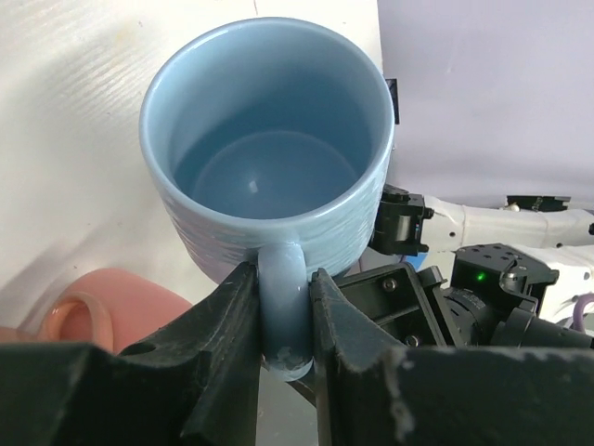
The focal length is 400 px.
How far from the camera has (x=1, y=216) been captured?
235mm

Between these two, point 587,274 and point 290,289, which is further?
point 587,274

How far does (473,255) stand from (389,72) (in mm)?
504

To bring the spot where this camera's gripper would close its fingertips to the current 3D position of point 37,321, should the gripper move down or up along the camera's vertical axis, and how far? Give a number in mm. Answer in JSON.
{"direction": "down", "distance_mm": 47}

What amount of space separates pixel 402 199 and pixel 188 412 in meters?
0.47

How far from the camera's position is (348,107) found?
0.537 ft

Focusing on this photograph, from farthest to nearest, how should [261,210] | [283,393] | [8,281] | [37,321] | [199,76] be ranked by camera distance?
[283,393], [37,321], [8,281], [261,210], [199,76]

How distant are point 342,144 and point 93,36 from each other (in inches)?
7.56

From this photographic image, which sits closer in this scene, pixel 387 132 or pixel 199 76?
pixel 387 132

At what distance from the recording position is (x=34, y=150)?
24.4 centimetres

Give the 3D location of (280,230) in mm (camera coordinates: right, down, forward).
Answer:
(-5, 2, 125)

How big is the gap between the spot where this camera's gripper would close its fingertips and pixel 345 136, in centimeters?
6.6

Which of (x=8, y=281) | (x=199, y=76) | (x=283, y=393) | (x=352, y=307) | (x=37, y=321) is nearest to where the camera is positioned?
(x=352, y=307)

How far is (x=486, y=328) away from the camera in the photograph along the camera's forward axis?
0.27m

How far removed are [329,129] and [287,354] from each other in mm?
100

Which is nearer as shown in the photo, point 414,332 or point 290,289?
point 290,289

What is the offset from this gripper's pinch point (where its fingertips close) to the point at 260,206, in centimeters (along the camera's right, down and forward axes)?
(-1.3, -2.5, 3.0)

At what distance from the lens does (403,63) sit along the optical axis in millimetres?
702

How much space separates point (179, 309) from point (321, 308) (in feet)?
0.60

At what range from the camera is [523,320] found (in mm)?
253

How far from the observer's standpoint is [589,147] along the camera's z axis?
0.66 metres

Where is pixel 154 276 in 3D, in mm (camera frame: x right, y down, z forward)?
(-122, 46, 345)

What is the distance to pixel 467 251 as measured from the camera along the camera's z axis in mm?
328

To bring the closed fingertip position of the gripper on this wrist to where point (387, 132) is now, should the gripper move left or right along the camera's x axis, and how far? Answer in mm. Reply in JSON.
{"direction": "right", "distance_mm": 34}

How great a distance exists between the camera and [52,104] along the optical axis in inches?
9.72

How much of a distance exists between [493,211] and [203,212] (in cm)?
46.3

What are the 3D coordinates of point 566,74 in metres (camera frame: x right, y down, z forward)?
(0.407, -0.223, 0.599)
